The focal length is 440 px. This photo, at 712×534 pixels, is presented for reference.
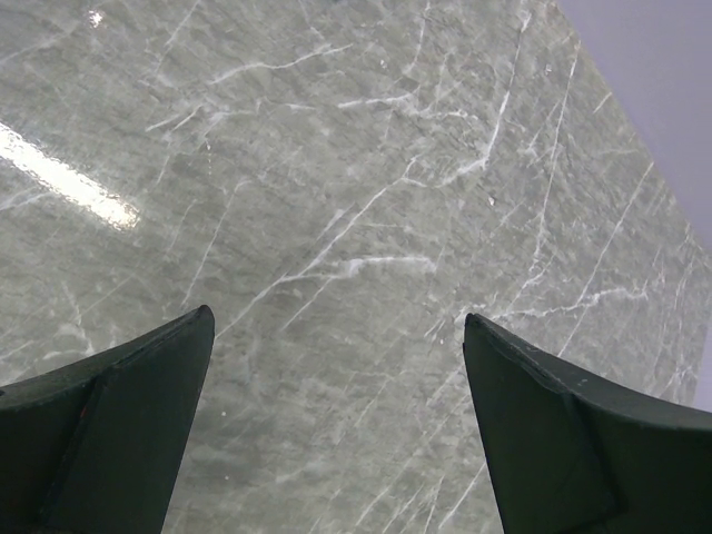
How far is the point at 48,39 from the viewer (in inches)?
9.69

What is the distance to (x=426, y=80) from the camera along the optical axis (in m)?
0.41

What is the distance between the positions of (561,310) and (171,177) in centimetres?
45.3

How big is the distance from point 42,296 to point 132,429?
0.636ft

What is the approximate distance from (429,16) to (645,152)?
44.9 centimetres

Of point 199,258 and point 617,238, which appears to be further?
point 617,238

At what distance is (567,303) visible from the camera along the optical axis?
20.86 inches

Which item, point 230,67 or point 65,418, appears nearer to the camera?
point 65,418

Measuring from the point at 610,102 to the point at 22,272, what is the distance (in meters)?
0.69

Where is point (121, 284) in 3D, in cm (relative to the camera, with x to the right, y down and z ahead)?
(-14.2, 0.9, 26.4)

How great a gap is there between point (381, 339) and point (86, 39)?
292 mm

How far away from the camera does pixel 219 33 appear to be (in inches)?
11.81

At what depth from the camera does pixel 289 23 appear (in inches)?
12.99

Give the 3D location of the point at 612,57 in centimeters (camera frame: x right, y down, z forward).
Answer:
(33.9, -27.9, 56.4)

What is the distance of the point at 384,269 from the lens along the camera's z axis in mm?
376

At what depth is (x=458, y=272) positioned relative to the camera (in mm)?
425

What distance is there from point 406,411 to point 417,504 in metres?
0.09

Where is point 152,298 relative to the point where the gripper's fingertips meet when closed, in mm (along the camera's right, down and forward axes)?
(-121, 1, 125)

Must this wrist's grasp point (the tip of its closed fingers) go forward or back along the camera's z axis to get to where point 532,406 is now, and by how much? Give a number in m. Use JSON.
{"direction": "back", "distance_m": 0.057}

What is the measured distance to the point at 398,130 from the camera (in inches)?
15.25

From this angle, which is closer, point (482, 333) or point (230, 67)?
point (482, 333)

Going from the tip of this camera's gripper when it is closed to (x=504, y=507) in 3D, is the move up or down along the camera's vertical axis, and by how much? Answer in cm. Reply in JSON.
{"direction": "down", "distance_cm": 4.3}

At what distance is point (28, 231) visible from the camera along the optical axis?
0.24m

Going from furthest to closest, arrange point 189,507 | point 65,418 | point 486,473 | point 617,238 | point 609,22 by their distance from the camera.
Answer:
point 617,238 → point 609,22 → point 486,473 → point 189,507 → point 65,418

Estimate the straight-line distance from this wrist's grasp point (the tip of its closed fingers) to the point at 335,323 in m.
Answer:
0.20

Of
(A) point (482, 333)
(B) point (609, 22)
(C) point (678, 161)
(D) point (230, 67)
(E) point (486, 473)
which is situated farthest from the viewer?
(C) point (678, 161)

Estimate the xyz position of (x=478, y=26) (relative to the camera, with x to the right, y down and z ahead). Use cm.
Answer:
(13.0, -25.4, 45.0)
